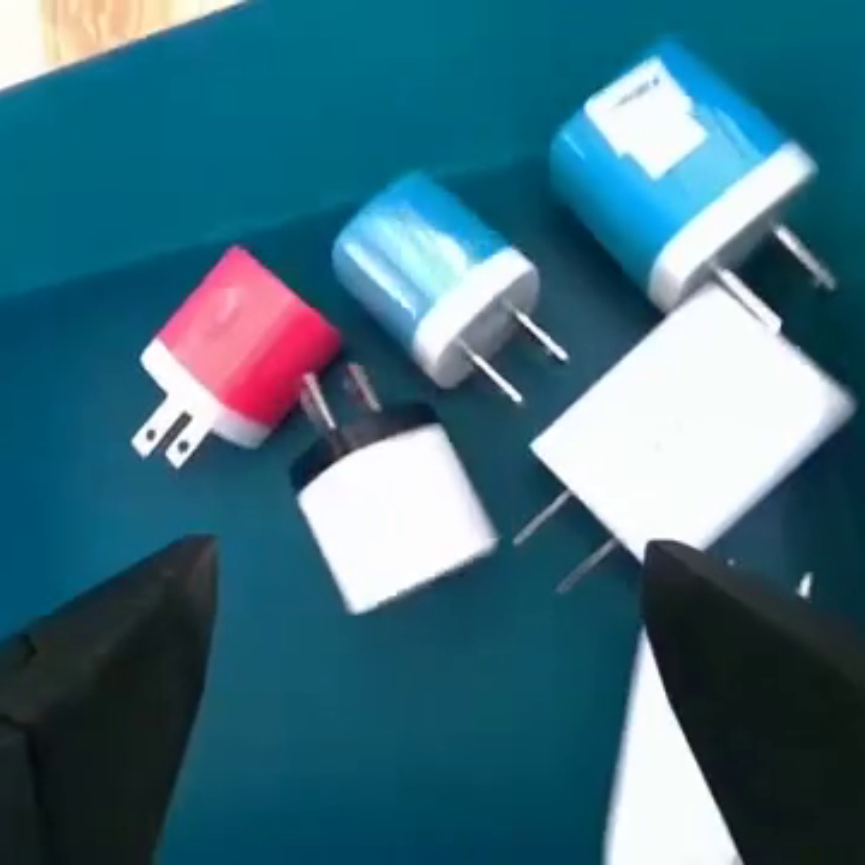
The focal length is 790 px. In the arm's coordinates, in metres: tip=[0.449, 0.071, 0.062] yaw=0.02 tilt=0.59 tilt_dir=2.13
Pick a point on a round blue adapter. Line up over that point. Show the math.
Round blue adapter: pixel (426, 253)
Going straight down, the gripper lands at: (509, 564)
Error right in the image ≈ -0.010 m
Error up in the image ≈ 0.061 m
Image right, in the arm's axes = (cos(yaw), sin(yaw)) = (cos(0.02), sin(0.02)) = (1.000, 0.020)
Image up, in the arm's axes = (-sin(yaw), cos(yaw)) = (-0.020, 1.000)
Move = error right × image right + error up × image up = -0.010 × (1.000, 0.020) + 0.061 × (-0.020, 1.000) = (-0.011, 0.061) m
Target = tip + move = (0.449, 0.071) + (-0.011, 0.061) = (0.438, 0.132) m
Length of the move = √((-0.011)² + 0.061²) = 0.062 m
Lined up to begin with (within 0.02 m)? 0.062 ≥ 0.02, so no
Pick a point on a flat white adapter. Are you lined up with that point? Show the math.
Flat white adapter: pixel (695, 445)
Going straight down, the gripper lands at: (509, 564)
Error right in the image ≈ 0.037 m
Error up in the image ≈ 0.022 m
Image right, in the arm's axes = (cos(yaw), sin(yaw)) = (cos(0.02), sin(0.02)) = (1.000, 0.020)
Image up, in the arm's axes = (-sin(yaw), cos(yaw)) = (-0.020, 1.000)
Move = error right × image right + error up × image up = 0.037 × (1.000, 0.020) + 0.022 × (-0.020, 1.000) = (0.037, 0.023) m
Target = tip + move = (0.449, 0.071) + (0.037, 0.023) = (0.486, 0.094) m
Length of the move = √(0.037² + 0.023²) = 0.044 m
Lined up (within 0.02 m)? 0.044 ≥ 0.02, so no
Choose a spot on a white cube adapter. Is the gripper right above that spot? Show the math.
White cube adapter: pixel (395, 517)
Going straight down, the gripper lands at: (509, 564)
Error right in the image ≈ -0.018 m
Error up in the image ≈ 0.009 m
Image right, in the arm's axes = (cos(yaw), sin(yaw)) = (cos(0.02), sin(0.02)) = (1.000, 0.020)
Image up, in the arm's axes = (-sin(yaw), cos(yaw)) = (-0.020, 1.000)
Move = error right × image right + error up × image up = -0.018 × (1.000, 0.020) + 0.009 × (-0.020, 1.000) = (-0.018, 0.009) m
Target = tip + move = (0.449, 0.071) + (-0.018, 0.009) = (0.431, 0.080) m
Length of the move = √((-0.018)² + 0.009²) = 0.02012 m
Lined up (within 0.02 m)? 0.02012 ≥ 0.02, so no
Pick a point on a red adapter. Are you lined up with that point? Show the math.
Red adapter: pixel (234, 344)
Going straight down, the gripper lands at: (509, 564)
Error right in the image ≈ -0.052 m
Error up in the image ≈ 0.046 m
Image right, in the arm's axes = (cos(yaw), sin(yaw)) = (cos(0.02), sin(0.02)) = (1.000, 0.020)
Image up, in the arm's axes = (-sin(yaw), cos(yaw)) = (-0.020, 1.000)
Move = error right × image right + error up × image up = -0.052 × (1.000, 0.020) + 0.046 × (-0.020, 1.000) = (-0.053, 0.045) m
Target = tip + move = (0.449, 0.071) + (-0.053, 0.045) = (0.396, 0.116) m
Length of the move = √((-0.053)² + 0.045²) = 0.070 m
Lined up (within 0.02 m)? 0.070 ≥ 0.02, so no
